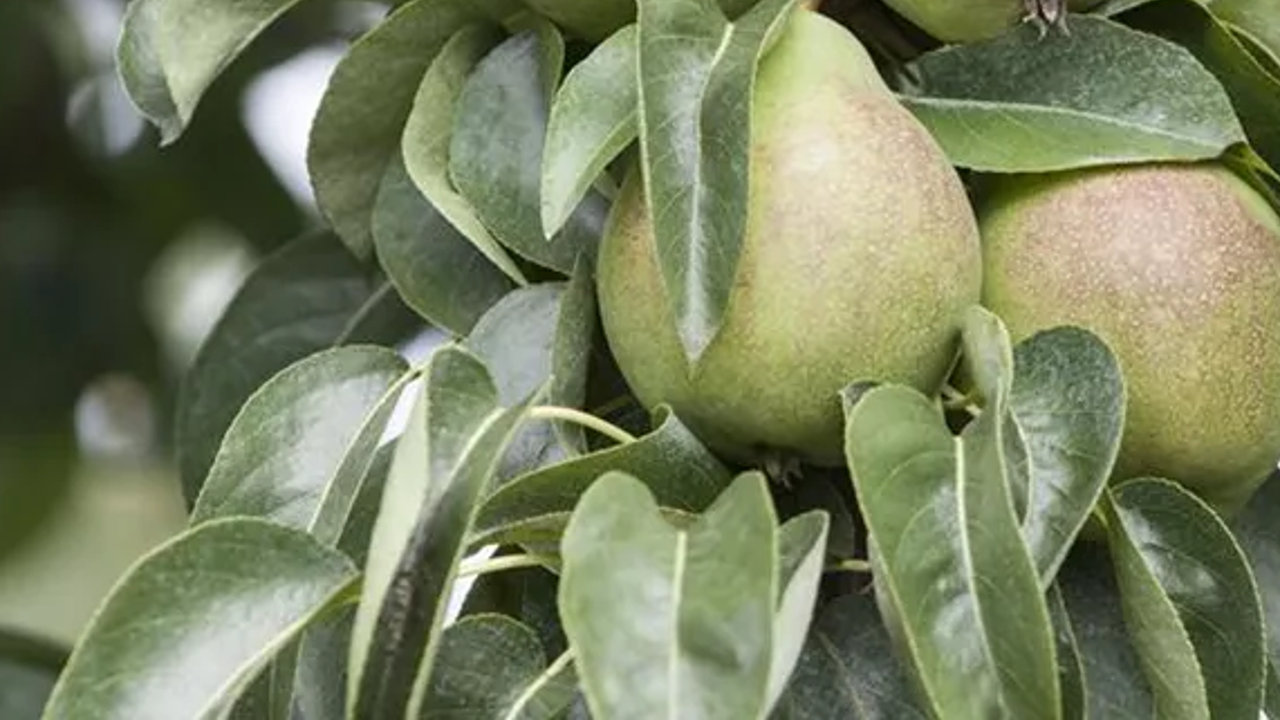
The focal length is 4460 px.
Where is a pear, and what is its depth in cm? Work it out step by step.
Pixel: (805, 263)
Endpoints: (707, 442), (891, 97)
Size in pixels = √((891 − 707)² + (442 − 97)²) = 391 px
Physical size ≈ 6.7 cm
Distance = focal length × physical size ÷ size in pixels = 4460 × 6.7 ÷ 391 = 76.4 cm
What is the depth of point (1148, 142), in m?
0.79
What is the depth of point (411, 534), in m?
0.71
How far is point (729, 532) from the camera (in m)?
0.72
